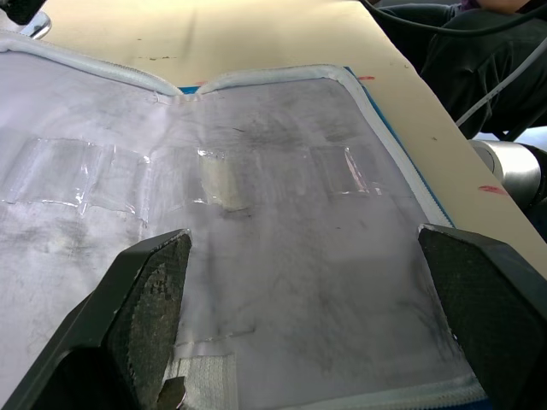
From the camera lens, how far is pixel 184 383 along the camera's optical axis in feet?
0.256

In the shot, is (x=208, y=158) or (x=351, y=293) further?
(x=208, y=158)

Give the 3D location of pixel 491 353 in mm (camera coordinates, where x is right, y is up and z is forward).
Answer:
(44, -30, 67)

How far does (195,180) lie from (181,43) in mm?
149

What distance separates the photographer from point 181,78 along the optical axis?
180 mm

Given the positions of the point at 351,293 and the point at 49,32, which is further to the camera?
the point at 49,32

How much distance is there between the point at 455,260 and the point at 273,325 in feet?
0.157

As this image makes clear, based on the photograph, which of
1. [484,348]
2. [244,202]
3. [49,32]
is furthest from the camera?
[49,32]

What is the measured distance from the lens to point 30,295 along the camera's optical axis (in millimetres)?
89

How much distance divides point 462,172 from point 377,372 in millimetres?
87

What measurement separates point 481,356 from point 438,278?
0.022 meters

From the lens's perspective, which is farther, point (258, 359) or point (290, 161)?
point (290, 161)

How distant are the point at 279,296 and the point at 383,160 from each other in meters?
0.064

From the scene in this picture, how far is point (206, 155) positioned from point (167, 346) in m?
0.072

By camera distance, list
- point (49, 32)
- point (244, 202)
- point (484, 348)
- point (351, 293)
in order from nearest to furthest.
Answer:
point (484, 348)
point (351, 293)
point (244, 202)
point (49, 32)

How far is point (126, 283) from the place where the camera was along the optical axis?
0.210 feet

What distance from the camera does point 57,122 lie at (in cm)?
12.8

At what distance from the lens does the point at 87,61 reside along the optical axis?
158 mm

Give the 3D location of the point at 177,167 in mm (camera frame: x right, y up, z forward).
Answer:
(-35, 13, 120)

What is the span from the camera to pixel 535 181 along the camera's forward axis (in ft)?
1.018

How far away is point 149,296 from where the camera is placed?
2.68 inches

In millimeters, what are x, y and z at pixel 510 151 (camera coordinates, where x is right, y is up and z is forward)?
(226, 50, 315)

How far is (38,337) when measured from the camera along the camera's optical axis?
0.082m
